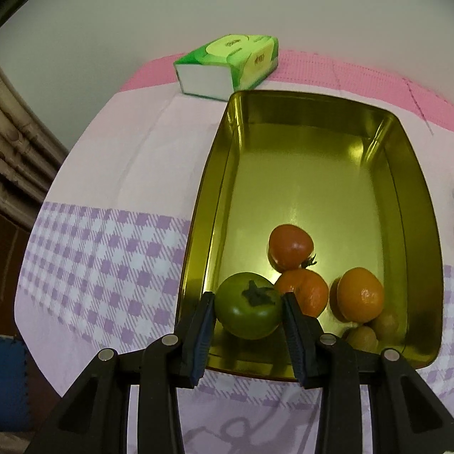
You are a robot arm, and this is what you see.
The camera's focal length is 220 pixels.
Q1. Checking: how far is the gold tin at x=425, y=228 from the green tomato at x=247, y=308? (Unit: inches)
A1. ~6.0 inches

Q2. width of the green tomato? (Unit: inches)
A2. ~1.3 inches

Q3. For the gold tin and the green tomato, whose distance to the camera is larger?
A3. the gold tin

